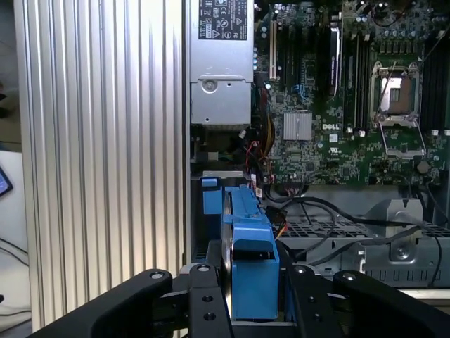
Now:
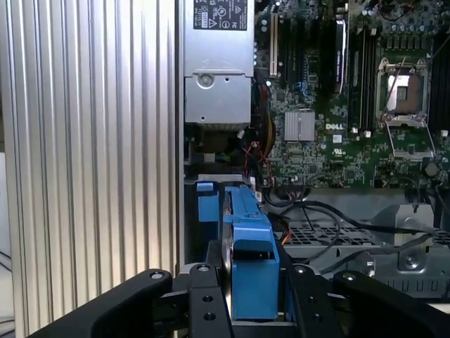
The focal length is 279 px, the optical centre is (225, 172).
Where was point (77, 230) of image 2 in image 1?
[89, 225]
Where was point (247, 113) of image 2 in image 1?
[248, 115]
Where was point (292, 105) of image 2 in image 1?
[290, 106]
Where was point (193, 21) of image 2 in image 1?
[198, 32]
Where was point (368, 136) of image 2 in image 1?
[362, 135]
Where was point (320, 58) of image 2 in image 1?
[317, 62]
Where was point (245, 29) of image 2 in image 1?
[246, 38]
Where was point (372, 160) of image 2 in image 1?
[366, 158]
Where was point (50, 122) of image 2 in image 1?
[64, 124]
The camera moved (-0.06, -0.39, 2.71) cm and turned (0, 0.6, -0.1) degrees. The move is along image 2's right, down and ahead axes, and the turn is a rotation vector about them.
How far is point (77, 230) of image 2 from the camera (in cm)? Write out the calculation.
In image 1: (89, 225)
Lens distortion: small
Corrected for the turn = (89, 225) rotated by (0, -0.6, 0.1) degrees = (85, 225)
Disparity in x = 85 − 77 = 8 px, too small to triangulate
Depth by eye ≈ 43.4 cm
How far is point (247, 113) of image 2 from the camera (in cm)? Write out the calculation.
In image 1: (248, 115)
Lens distortion: small
Corrected for the turn = (248, 115) rotated by (0, -0.6, 0.1) degrees = (245, 115)
Disparity in x = 245 − 247 = -2 px, too small to triangulate
Depth by eye ≈ 26.7 cm
